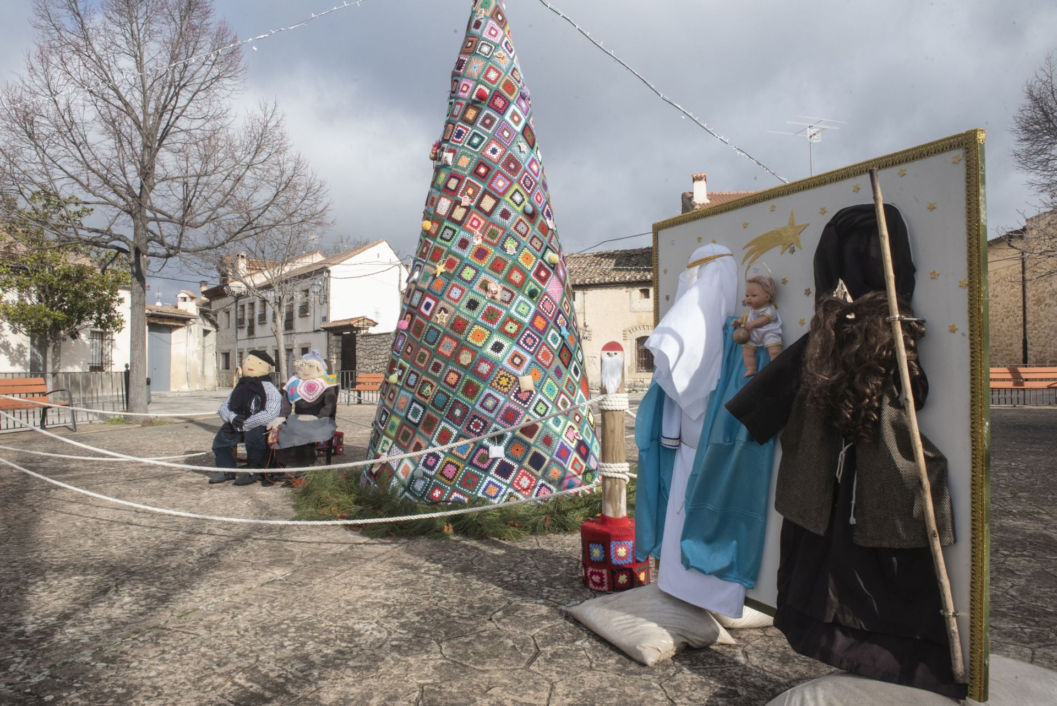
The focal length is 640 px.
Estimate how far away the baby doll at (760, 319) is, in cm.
243.6
